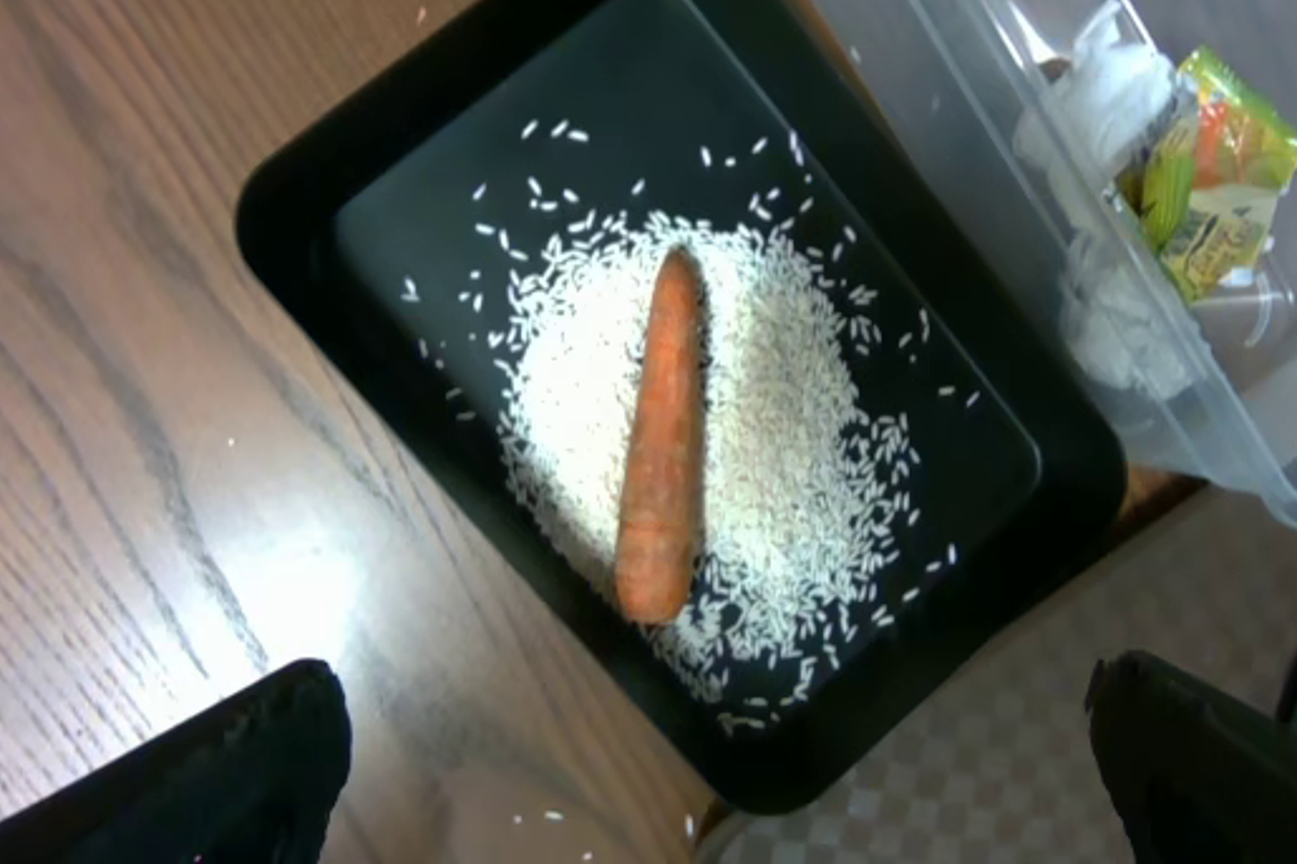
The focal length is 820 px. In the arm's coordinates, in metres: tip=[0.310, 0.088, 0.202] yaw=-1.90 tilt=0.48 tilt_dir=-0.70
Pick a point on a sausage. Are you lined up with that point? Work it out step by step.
Sausage: at (661, 437)
Going straight down, the gripper lands at: (606, 498)
Gap right in the image ≈ 0.018 m
Gap up in the image ≈ 0.023 m
Image right, in the arm's axes = (cos(yaw), sin(yaw)) = (cos(-1.90), sin(-1.90)) = (-0.323, -0.946)
Image up, in the arm's axes = (-sin(yaw), cos(yaw)) = (0.946, -0.323)
Move = gap right × image right + gap up × image up = 0.018 × (-0.323, -0.946) + 0.023 × (0.946, -0.323) = (0.016, -0.024) m
Goal = tip + move = (0.310, 0.088) + (0.016, -0.024) = (0.326, 0.064) m
Distance to move = √(0.016² + (-0.024)²) = 0.029 m
Lined up (within 0.02 m)? 0.029 ≥ 0.02, so no
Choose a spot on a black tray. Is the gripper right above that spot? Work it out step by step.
Black tray: at (406, 147)
Going straight down, the gripper lands at: (606, 498)
Gap right in the image ≈ -0.070 m
Gap up in the image ≈ 0.123 m
Image right, in the arm's axes = (cos(yaw), sin(yaw)) = (cos(-1.90), sin(-1.90)) = (-0.323, -0.946)
Image up, in the arm's axes = (-sin(yaw), cos(yaw)) = (0.946, -0.323)
Move = gap right × image right + gap up × image up = -0.070 × (-0.323, -0.946) + 0.123 × (0.946, -0.323) = (0.139, 0.026) m
Goal = tip + move = (0.310, 0.088) + (0.139, 0.026) = (0.449, 0.114) m
Distance to move = √(0.139² + 0.026²) = 0.141 m
Lined up (within 0.02 m)? 0.141 ≥ 0.02, so no
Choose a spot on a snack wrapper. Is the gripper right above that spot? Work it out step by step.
Snack wrapper: at (1212, 172)
Going straight down, the gripper lands at: (606, 498)
Gap right in the image ≈ 0.200 m
Gap up in the image ≈ 0.114 m
Image right, in the arm's axes = (cos(yaw), sin(yaw)) = (cos(-1.90), sin(-1.90)) = (-0.323, -0.946)
Image up, in the arm's axes = (-sin(yaw), cos(yaw)) = (0.946, -0.323)
Move = gap right × image right + gap up × image up = 0.200 × (-0.323, -0.946) + 0.114 × (0.946, -0.323) = (0.043, -0.226) m
Goal = tip + move = (0.310, 0.088) + (0.043, -0.226) = (0.353, -0.138) m
Distance to move = √(0.043² + (-0.226)²) = 0.230 m
Lined up (within 0.02 m)? 0.230 ≥ 0.02, so no
